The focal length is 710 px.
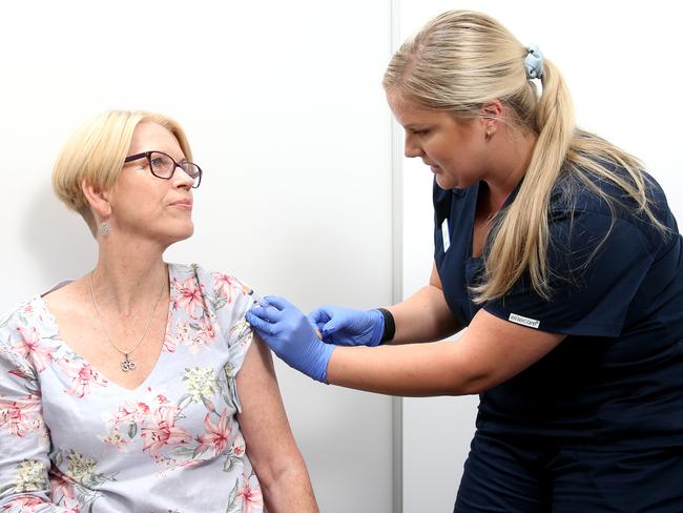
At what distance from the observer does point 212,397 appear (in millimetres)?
1397

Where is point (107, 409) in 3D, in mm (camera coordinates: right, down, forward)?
(-429, 281, 1310)

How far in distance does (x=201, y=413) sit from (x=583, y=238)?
777mm

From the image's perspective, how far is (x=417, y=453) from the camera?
7.30 ft

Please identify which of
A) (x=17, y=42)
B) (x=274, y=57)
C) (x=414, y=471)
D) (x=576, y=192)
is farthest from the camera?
(x=414, y=471)

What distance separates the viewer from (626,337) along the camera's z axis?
4.29 ft

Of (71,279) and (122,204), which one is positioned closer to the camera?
(122,204)

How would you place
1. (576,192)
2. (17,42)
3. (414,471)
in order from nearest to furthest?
1. (576,192)
2. (17,42)
3. (414,471)

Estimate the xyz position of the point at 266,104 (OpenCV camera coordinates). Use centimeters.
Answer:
(-20, -40, 187)

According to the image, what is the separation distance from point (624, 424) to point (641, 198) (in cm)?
42

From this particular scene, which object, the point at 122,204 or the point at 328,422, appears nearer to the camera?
the point at 122,204

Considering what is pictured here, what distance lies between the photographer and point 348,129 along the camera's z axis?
6.74 ft

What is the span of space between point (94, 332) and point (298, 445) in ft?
2.70

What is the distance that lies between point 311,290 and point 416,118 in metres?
0.81

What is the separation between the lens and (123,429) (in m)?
1.31

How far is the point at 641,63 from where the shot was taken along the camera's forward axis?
1.94m

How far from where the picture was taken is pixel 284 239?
193cm

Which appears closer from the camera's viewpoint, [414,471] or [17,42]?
[17,42]

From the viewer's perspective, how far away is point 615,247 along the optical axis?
1226 mm

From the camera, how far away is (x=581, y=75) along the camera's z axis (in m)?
2.00

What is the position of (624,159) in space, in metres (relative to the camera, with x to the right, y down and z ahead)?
(0.52, -0.18, 1.32)

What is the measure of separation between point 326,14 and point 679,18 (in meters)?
0.95

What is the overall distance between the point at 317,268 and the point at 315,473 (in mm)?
601
